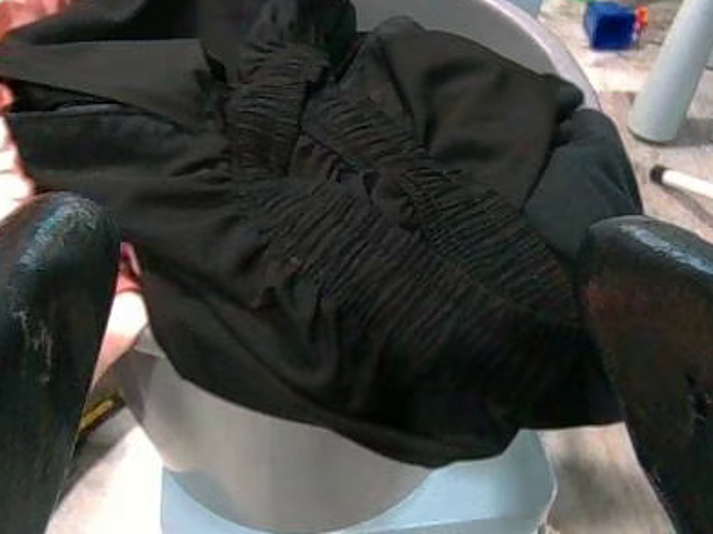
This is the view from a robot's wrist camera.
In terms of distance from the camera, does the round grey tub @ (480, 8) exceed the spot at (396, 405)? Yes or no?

Yes.

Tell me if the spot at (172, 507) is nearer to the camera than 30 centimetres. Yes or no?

No.

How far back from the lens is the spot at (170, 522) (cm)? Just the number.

56.9

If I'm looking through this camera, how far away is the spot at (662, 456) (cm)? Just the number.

8.9

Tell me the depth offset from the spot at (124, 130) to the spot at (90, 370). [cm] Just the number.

-21.7

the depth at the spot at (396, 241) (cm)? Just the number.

28.2

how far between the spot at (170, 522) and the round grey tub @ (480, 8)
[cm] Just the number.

42.9

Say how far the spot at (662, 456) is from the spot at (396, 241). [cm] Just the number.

19.7

